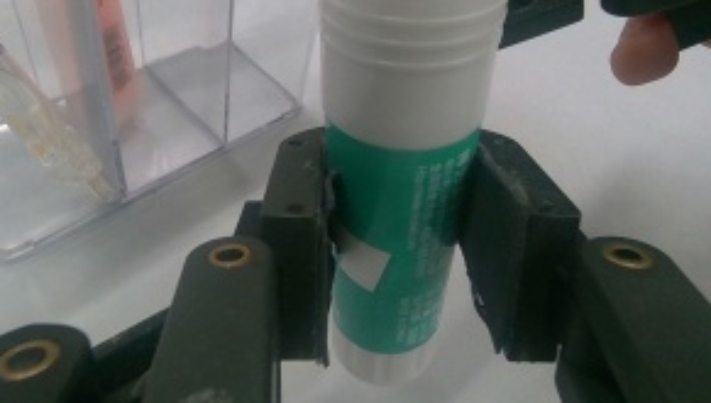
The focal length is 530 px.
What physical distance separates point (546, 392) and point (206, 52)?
0.146 metres

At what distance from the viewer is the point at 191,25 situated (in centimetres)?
14.4

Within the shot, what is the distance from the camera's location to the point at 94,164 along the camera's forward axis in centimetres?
15.5

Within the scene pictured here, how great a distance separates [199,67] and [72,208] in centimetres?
5.9

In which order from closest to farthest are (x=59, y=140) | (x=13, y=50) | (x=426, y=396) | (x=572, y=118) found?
(x=13, y=50) → (x=59, y=140) → (x=426, y=396) → (x=572, y=118)

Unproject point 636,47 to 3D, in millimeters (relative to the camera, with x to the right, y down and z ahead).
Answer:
(79, -43, 149)

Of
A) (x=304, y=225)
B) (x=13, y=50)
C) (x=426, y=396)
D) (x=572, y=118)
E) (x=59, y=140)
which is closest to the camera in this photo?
(x=304, y=225)

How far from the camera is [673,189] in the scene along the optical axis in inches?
9.59

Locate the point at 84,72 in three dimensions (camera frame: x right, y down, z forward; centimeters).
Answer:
(-6.8, -3.2, 12.9)

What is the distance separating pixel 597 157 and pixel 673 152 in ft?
0.153

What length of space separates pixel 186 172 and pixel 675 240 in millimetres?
197

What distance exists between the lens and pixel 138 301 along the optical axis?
0.159 m

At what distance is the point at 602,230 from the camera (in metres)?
0.217

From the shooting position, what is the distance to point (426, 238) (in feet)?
0.286

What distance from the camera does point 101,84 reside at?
13.5 cm

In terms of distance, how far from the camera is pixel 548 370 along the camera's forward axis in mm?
173

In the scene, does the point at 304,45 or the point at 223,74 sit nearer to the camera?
the point at 223,74

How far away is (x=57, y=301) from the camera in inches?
6.05

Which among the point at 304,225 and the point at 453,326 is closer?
the point at 304,225

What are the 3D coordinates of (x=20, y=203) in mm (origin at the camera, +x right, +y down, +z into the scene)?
(-93, 1, 145)

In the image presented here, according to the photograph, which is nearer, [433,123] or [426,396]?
[433,123]

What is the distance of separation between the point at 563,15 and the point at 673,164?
0.539ft

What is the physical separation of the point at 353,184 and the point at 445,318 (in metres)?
0.106
